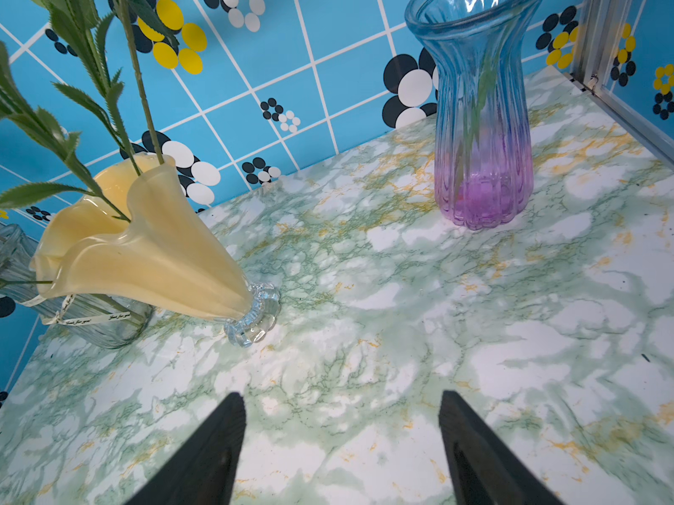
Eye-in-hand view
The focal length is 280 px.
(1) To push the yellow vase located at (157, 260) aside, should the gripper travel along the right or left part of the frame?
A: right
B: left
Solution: B
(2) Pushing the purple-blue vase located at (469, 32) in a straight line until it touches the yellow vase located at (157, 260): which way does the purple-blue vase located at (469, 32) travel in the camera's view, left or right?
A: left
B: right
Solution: A
